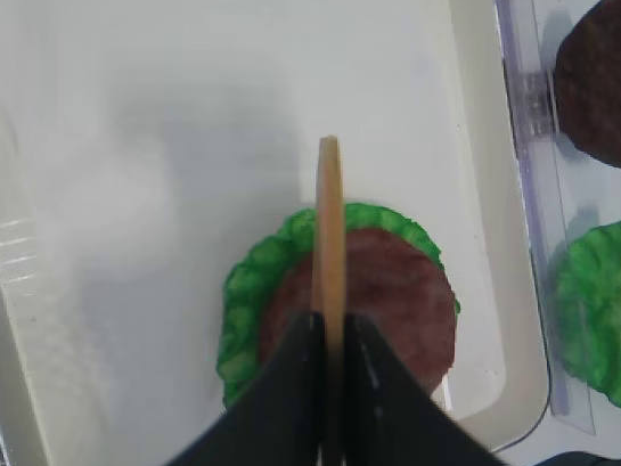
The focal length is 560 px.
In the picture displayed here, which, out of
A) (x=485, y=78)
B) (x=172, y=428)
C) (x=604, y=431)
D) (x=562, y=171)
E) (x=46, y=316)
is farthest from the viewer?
(x=604, y=431)

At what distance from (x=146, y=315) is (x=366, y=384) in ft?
0.590

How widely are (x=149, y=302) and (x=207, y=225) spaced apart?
0.042 meters

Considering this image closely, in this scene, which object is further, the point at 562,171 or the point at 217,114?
the point at 562,171

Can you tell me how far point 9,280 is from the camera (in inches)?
9.04

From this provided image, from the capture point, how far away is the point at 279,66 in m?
0.257

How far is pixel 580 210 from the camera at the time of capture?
0.328m

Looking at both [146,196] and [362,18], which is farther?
[362,18]

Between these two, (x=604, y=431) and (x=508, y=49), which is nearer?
(x=508, y=49)

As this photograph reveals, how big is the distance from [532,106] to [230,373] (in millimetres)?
211

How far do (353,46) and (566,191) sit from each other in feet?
0.515

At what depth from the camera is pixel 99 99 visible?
0.772 ft

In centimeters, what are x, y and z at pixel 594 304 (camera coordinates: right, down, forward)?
(16.2, 4.1, 31.7)

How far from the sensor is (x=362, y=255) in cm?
23.5

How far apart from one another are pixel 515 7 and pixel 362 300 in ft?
0.597

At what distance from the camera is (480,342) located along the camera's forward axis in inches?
12.20

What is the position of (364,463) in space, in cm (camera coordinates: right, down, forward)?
(0.8, 3.3, 8.1)

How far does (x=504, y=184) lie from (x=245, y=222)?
13.5 cm

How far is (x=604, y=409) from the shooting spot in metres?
0.347

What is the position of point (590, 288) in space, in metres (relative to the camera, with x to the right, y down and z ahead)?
(0.158, 0.031, 0.314)

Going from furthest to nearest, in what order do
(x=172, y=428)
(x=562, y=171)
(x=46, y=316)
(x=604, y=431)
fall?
(x=604, y=431) > (x=562, y=171) > (x=172, y=428) > (x=46, y=316)

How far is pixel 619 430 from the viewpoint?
354 millimetres

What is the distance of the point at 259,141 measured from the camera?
10.14 inches
